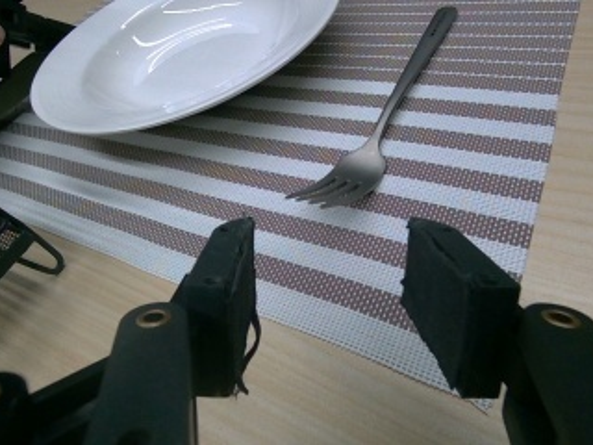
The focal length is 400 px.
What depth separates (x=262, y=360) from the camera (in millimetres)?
146

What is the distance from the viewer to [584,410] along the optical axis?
0.049 meters

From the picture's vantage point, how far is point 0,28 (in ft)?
0.853

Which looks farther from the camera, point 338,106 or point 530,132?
point 338,106

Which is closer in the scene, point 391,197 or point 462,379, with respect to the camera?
point 462,379

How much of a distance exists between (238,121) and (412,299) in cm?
17.4

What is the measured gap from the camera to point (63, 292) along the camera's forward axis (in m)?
0.191

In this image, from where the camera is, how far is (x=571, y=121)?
178 millimetres

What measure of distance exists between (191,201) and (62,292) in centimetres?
7.5

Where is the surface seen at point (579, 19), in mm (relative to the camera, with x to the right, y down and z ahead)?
(156, -112, 221)

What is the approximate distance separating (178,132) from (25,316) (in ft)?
0.422

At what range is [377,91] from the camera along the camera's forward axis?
0.736ft

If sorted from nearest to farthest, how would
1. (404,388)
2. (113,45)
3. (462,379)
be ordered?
1. (462,379)
2. (404,388)
3. (113,45)

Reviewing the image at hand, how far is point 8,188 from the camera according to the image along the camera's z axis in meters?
0.259

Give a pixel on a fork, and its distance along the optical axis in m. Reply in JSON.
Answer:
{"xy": [386, 121], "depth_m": 0.201}

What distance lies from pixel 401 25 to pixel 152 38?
0.188 metres

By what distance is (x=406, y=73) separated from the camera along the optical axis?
0.219m

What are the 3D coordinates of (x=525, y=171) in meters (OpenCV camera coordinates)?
(0.096, -0.021, 0.168)
